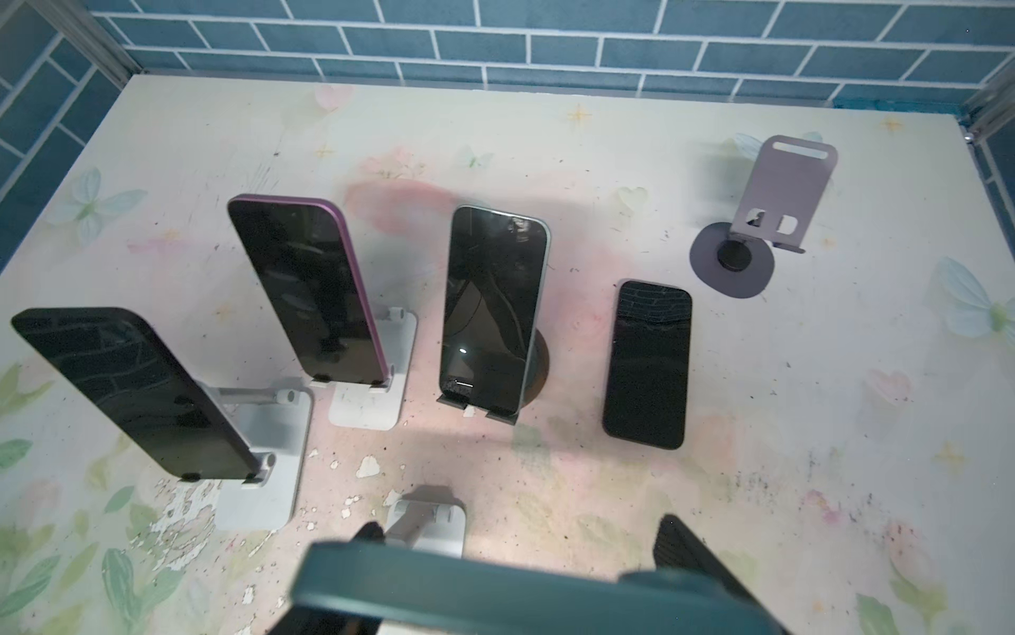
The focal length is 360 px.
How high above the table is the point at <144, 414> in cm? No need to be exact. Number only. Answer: 12
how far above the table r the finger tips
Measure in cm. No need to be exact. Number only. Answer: 24
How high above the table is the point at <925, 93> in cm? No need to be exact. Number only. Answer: 3
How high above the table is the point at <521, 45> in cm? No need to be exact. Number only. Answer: 4
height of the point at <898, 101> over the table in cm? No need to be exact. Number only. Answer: 2
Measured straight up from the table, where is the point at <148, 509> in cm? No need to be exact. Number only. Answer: 0
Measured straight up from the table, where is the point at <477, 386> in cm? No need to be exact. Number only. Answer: 5
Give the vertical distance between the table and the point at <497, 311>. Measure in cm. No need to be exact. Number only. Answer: 10
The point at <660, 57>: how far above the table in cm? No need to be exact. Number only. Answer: 4
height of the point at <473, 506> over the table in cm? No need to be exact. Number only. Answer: 0
